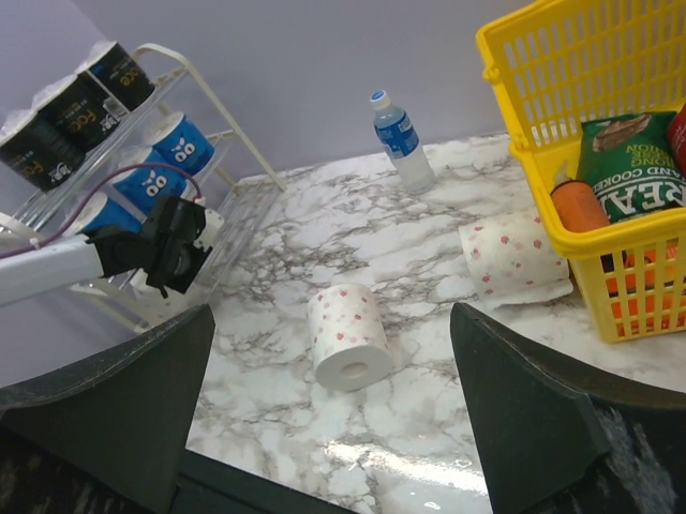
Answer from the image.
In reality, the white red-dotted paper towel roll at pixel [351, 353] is 0.10 meters wide.
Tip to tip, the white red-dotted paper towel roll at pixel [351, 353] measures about 0.15 meters.
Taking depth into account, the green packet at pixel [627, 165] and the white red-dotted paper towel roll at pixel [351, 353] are 0.43 meters apart.
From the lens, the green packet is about 0.54 meters away.
